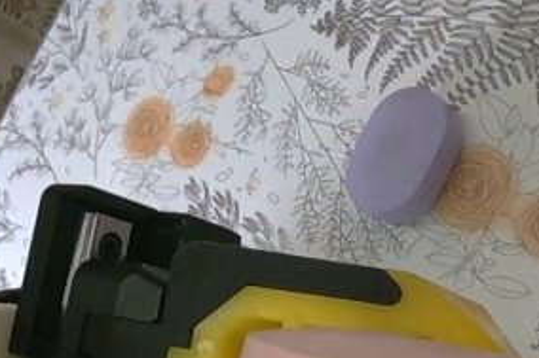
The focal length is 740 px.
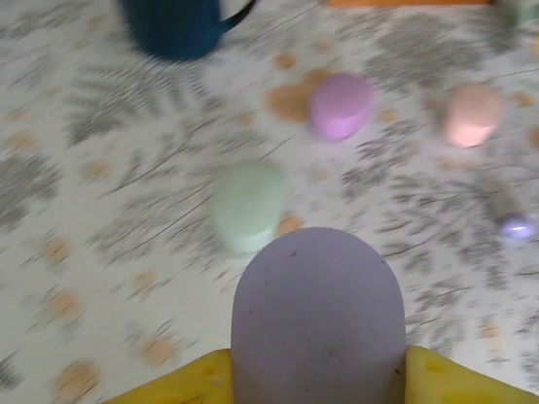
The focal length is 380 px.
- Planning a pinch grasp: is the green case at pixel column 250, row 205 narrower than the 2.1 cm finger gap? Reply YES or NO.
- NO
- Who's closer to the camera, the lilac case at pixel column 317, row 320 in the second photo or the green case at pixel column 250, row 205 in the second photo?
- the lilac case
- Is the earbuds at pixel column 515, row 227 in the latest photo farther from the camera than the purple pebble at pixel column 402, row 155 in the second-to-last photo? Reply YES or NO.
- NO
